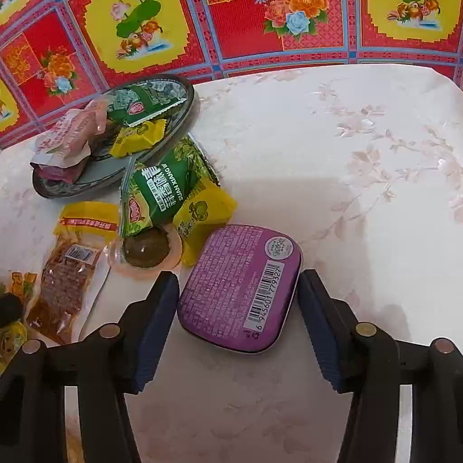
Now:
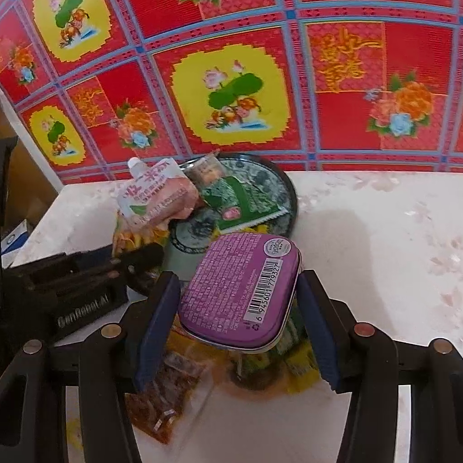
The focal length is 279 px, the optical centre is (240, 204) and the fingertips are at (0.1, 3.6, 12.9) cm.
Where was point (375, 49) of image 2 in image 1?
out of view
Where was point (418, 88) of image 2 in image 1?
out of view
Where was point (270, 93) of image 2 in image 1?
[169, 13]
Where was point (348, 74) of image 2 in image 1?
out of view
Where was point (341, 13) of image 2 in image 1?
out of view
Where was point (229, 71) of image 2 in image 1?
[132, 1]
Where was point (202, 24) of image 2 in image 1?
out of view
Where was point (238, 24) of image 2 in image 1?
out of view
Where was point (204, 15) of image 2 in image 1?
out of view
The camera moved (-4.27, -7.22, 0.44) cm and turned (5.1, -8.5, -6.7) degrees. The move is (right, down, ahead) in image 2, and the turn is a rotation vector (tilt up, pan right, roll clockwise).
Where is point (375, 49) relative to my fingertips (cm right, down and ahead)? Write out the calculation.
Same point in image 1: out of view, so can't triangulate
Depth ≈ 18.3 cm
Right of the camera ≈ 11.1 cm
Down from the camera ≈ -12.7 cm
From the fingertips = (right, down, depth) − fingertips = (11.1, -12.7, 18.3) − (0.1, 3.6, 12.9) = (11.0, -16.3, 5.4) cm
If I closed now, would that point be between the fingertips? no
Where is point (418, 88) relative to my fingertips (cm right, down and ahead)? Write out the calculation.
Same point in image 1: out of view, so can't triangulate
Depth ≈ 19.4 cm
Right of the camera ≈ 15.8 cm
Down from the camera ≈ -10.2 cm
From the fingertips = (right, down, depth) − fingertips = (15.8, -10.2, 19.4) − (0.1, 3.6, 12.9) = (15.7, -13.8, 6.5) cm
If I closed now, would that point be between the fingertips? no
